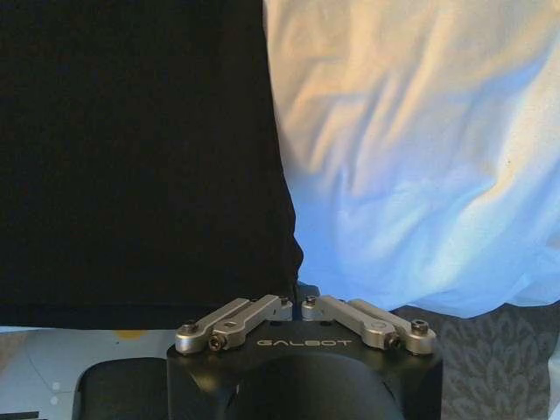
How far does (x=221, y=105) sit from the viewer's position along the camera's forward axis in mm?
268

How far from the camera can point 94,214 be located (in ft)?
0.848

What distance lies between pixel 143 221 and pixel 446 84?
10.16 inches

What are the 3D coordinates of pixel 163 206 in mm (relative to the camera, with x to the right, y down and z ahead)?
(-85, -5, 260)

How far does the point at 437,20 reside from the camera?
269mm

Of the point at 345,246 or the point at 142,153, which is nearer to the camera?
the point at 142,153

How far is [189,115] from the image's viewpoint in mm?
265

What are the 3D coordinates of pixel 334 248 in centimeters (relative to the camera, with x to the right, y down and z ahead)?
(5.2, 3.1, 30.4)

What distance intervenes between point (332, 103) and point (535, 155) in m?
0.164

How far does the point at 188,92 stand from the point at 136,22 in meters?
0.071

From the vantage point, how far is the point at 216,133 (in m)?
0.266

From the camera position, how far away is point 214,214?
262 mm

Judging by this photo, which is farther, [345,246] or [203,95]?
[345,246]

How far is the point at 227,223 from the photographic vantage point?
0.263 m

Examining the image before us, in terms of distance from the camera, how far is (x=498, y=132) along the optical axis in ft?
0.879

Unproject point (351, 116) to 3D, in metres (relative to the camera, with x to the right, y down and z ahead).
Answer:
(0.060, -0.077, 0.273)

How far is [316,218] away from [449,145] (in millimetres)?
120

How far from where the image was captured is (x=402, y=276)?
0.320 m

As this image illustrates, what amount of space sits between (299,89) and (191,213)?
0.427 ft

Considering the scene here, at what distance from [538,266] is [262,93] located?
0.309 m

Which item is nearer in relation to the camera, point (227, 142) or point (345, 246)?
point (227, 142)
